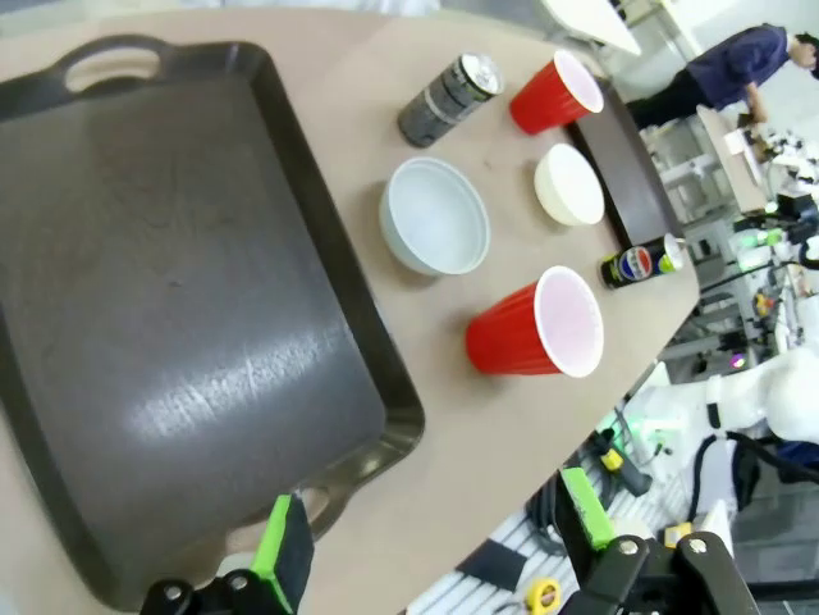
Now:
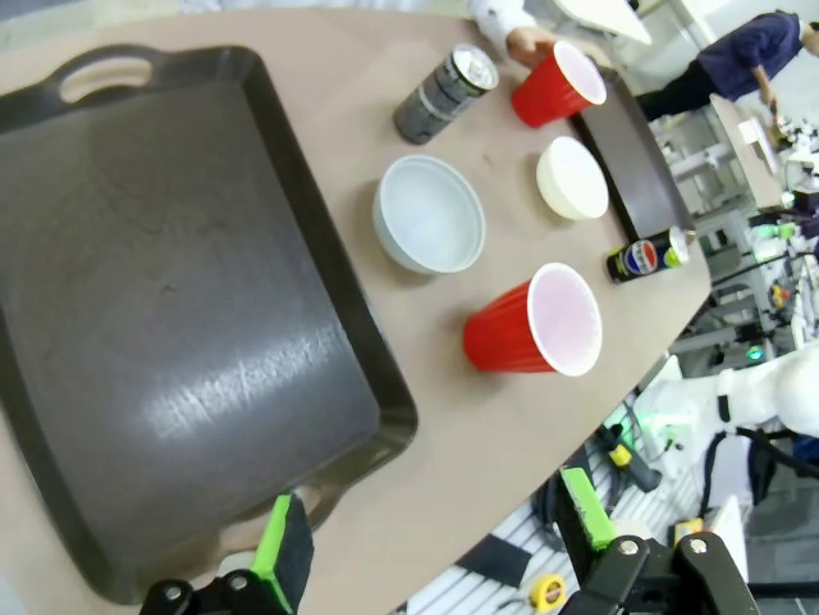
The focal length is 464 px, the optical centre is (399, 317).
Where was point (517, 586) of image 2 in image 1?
[513, 589]
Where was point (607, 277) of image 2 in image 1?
[601, 283]
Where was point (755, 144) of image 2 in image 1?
[740, 155]
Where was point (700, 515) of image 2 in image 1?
[689, 519]
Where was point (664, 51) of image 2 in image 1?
[650, 62]
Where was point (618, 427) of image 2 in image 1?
[609, 431]
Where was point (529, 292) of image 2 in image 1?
[535, 294]
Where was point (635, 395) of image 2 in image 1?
[625, 400]
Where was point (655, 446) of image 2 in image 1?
[645, 451]
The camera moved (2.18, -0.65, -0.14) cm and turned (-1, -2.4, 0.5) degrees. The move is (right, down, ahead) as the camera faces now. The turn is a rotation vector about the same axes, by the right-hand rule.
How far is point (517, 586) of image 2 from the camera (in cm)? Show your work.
Same point in image 1: (513, 589)
Lens distortion: too large to triangulate
Depth by eye ~ 59.2 cm
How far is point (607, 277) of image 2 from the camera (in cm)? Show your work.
Same point in image 1: (601, 283)
Lens distortion: too large to triangulate
Depth by eye ~ 60.5 cm
